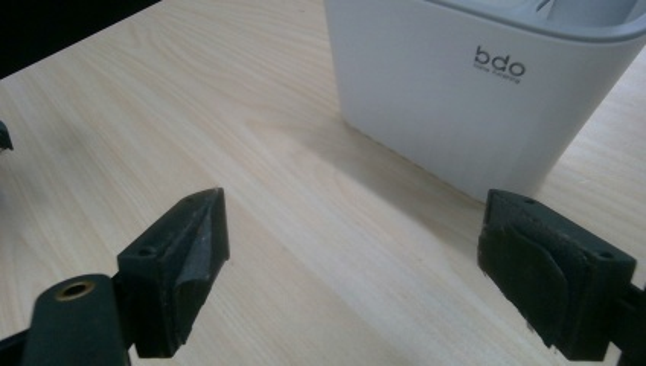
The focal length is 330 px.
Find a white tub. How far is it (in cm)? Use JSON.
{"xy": [459, 99], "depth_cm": 15.6}
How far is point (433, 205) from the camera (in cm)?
20.6
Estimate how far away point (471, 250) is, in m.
0.186
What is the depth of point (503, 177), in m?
0.173
